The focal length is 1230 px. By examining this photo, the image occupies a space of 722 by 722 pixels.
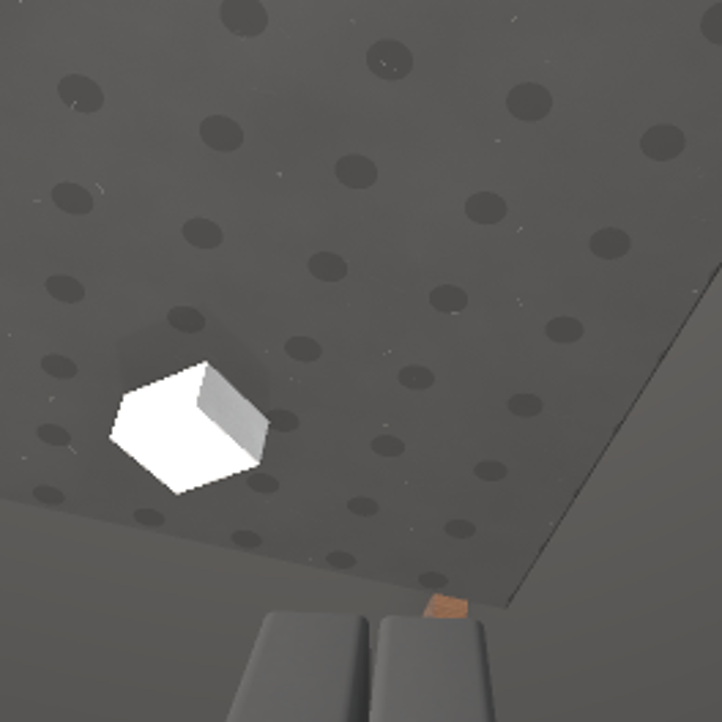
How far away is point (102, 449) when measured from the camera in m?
0.560

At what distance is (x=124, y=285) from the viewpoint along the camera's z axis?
483mm

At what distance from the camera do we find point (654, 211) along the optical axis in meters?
0.423

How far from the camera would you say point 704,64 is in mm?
379

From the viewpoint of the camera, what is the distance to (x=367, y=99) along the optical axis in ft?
1.331

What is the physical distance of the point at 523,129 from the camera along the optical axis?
40.6 cm

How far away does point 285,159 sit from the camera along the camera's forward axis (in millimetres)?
428

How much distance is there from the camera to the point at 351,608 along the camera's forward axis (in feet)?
6.781
